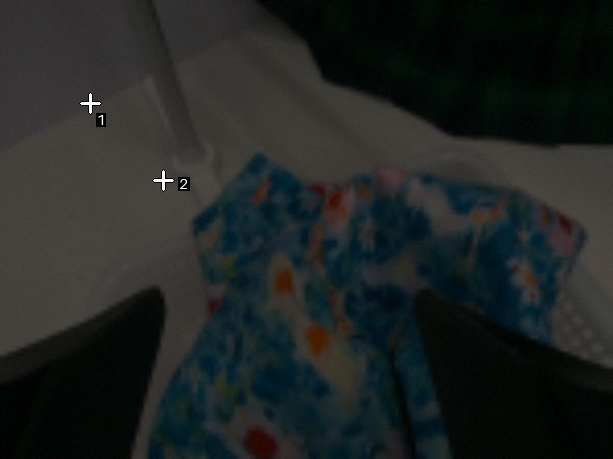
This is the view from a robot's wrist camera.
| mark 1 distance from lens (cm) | 63 |
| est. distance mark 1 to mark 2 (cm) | 21 |
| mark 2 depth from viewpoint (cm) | 53 |
